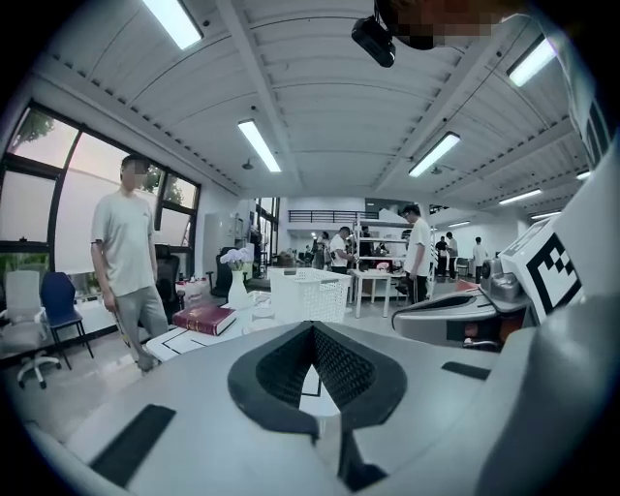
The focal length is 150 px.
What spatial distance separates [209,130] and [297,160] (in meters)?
1.657

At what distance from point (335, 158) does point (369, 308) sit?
9.939 ft

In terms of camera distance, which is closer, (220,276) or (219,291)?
(219,291)

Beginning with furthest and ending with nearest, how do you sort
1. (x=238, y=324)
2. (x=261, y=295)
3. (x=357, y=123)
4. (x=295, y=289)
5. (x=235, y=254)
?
(x=357, y=123)
(x=261, y=295)
(x=235, y=254)
(x=238, y=324)
(x=295, y=289)

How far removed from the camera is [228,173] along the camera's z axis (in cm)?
300.2

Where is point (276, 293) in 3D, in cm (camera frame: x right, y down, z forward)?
(-15.4, 19.9, 65.6)

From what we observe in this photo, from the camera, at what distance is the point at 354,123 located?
5.356 ft

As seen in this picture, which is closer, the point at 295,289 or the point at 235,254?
the point at 295,289

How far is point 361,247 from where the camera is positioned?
338.7cm

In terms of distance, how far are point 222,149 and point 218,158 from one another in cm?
32.8

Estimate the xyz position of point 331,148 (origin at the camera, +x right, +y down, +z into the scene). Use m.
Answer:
(0.385, -1.785, 2.249)

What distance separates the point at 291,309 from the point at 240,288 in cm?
34.0

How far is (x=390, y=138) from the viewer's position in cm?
179.5

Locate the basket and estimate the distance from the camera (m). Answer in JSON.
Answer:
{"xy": [307, 294], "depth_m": 0.479}

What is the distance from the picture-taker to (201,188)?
9.122 feet

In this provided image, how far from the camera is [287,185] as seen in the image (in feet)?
12.423

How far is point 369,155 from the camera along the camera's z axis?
232.0 centimetres

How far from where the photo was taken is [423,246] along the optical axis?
1470mm
